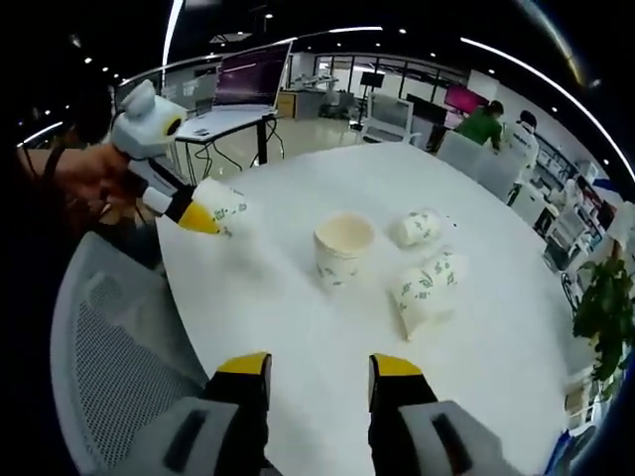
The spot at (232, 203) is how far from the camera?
Approximately 22.1 cm.
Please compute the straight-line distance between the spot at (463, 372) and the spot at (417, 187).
Around 53.8 cm.
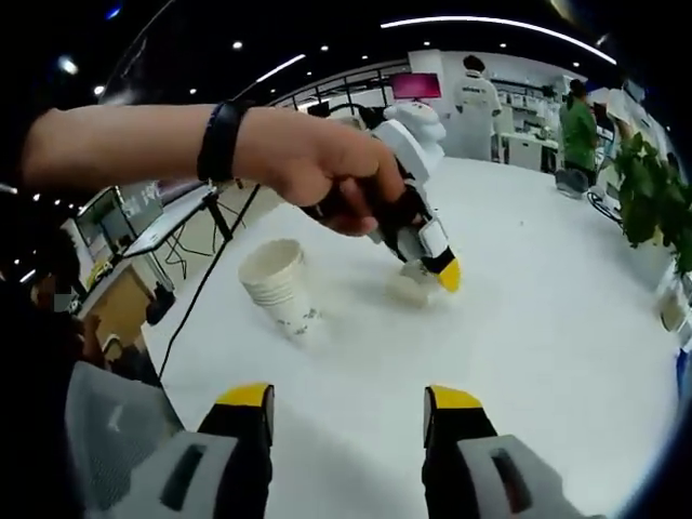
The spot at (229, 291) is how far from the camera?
Approximately 40.4 cm.
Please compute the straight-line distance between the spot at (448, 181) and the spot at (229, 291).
Around 66.9 cm.
